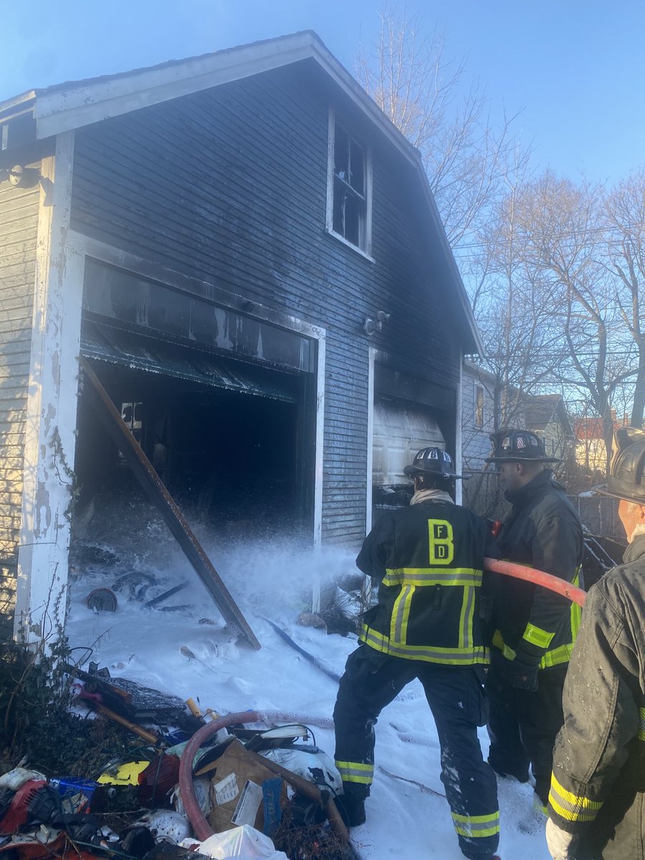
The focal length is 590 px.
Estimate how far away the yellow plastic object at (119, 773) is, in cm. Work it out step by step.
Edges: (96, 781), (149, 761)
Physical size ≈ 32.9 cm
Apparent size = √((149 - 96)² + (781 - 761)²) = 57 px
Depth = focal length × physical size / apparent size = 590 × 32.9 / 57 = 340.5 cm
